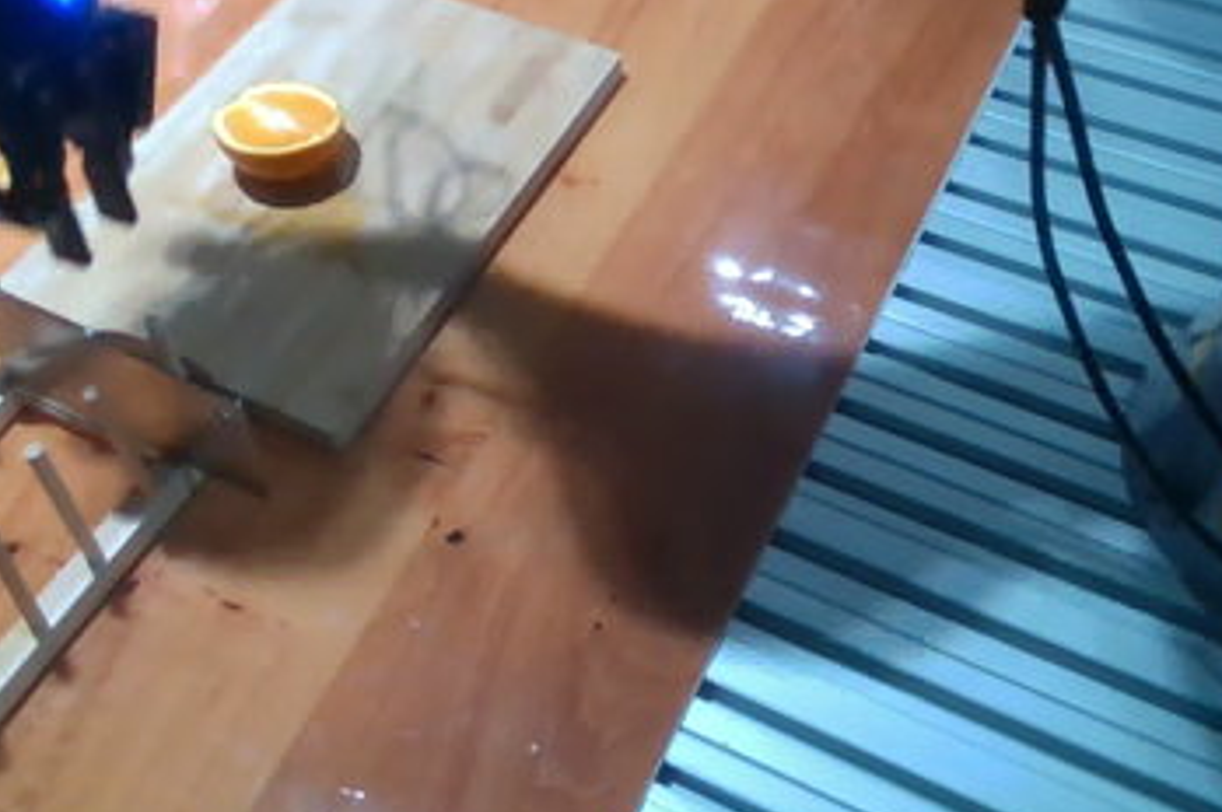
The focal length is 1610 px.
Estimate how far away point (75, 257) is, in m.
0.785
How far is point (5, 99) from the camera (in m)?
0.716
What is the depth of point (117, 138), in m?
0.783
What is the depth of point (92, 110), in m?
0.764
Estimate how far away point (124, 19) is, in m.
0.779
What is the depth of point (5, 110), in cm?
71.7
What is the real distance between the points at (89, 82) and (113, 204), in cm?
8.6
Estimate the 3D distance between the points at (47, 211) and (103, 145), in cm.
4.6
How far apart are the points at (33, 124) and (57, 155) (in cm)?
2.0
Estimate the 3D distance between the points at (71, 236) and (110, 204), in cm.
4.3
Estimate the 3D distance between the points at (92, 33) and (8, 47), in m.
0.064
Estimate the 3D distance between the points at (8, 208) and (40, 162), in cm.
2.5
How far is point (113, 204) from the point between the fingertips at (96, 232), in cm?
1.7
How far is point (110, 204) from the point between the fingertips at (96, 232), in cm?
1.7
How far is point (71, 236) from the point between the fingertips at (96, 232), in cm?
3.1
